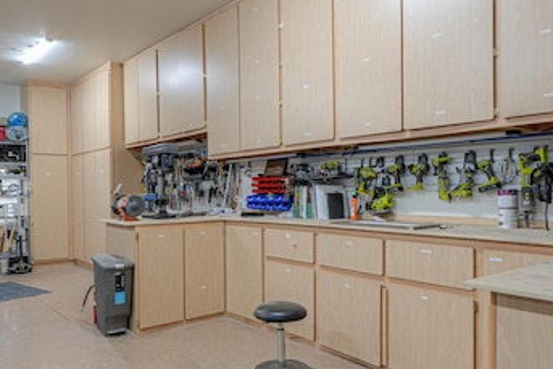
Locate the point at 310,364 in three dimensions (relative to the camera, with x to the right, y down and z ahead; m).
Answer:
(0.24, 1.29, 3.28)

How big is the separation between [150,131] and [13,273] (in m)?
3.19

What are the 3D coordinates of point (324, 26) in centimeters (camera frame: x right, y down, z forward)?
(38, -127, 378)

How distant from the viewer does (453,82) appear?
2958 mm

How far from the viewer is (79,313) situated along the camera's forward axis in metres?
4.61

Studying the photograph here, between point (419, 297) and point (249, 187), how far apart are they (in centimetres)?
264

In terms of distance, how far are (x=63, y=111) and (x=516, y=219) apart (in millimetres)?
7131

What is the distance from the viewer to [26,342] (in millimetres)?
3731

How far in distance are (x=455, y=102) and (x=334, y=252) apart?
52.0 inches

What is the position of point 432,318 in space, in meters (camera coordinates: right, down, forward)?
(0.95, 0.82, 2.83)

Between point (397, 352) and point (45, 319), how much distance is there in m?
3.33

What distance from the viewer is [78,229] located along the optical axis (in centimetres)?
752

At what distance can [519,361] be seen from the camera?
1265 millimetres

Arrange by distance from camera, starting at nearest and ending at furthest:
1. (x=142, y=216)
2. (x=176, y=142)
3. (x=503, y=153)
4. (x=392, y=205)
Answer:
(x=503, y=153) < (x=392, y=205) < (x=142, y=216) < (x=176, y=142)

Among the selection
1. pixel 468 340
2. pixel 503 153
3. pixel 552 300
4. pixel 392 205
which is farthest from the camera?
pixel 392 205

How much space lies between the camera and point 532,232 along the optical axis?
9.04 ft

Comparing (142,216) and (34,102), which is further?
(34,102)

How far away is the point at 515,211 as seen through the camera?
3.00 m

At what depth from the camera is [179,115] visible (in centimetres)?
546

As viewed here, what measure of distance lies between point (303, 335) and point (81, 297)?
2.97 metres

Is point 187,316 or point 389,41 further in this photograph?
point 187,316

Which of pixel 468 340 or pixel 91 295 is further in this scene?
pixel 91 295

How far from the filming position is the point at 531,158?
9.78 ft
